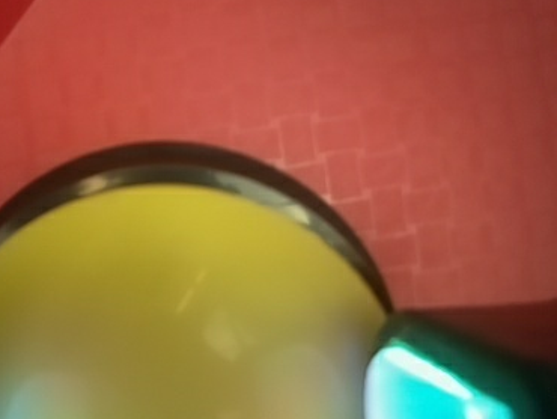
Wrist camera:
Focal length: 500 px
The z-distance from the camera to the point at (262, 3) is 10.0 centimetres.
The camera depth at the point at (240, 104) is 10.0 centimetres.
The image puts the point at (363, 89) at a depth of 10.5 centimetres.
The camera depth at the point at (547, 264) is 11.4 centimetres.
